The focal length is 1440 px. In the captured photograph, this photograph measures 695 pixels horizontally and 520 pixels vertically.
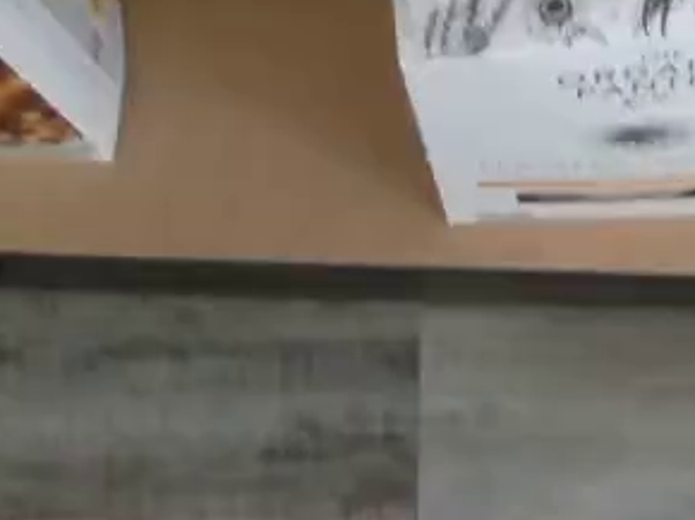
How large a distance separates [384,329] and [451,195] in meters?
0.125

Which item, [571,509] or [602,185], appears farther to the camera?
[571,509]

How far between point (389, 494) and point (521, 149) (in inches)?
8.03

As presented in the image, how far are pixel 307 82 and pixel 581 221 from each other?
0.107 meters

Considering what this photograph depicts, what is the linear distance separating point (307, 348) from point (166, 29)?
13.2 centimetres

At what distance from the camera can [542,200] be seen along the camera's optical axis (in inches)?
17.96

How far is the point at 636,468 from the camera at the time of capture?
547 mm

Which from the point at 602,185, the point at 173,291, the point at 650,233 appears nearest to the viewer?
the point at 602,185

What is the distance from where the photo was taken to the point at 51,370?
58.4cm

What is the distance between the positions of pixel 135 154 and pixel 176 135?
0.016m

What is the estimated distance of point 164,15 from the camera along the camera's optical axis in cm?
52.6

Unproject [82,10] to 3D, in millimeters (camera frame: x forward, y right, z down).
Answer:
(476, -82, -77)

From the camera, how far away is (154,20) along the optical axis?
1.725ft

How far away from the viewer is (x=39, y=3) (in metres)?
0.436

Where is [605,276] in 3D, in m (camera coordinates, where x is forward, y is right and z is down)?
(0.560, 0.100, 0.006)

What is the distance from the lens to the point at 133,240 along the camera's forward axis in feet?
1.686

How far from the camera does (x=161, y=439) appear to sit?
0.574 metres

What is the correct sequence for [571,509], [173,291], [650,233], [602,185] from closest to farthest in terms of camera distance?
[602,185] → [650,233] → [571,509] → [173,291]

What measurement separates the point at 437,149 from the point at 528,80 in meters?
0.063

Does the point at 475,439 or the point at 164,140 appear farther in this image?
the point at 475,439

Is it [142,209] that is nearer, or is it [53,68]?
[53,68]

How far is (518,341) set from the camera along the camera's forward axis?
563 mm

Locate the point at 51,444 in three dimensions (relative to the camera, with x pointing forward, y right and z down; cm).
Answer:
(57.9, -11.5, 7.3)
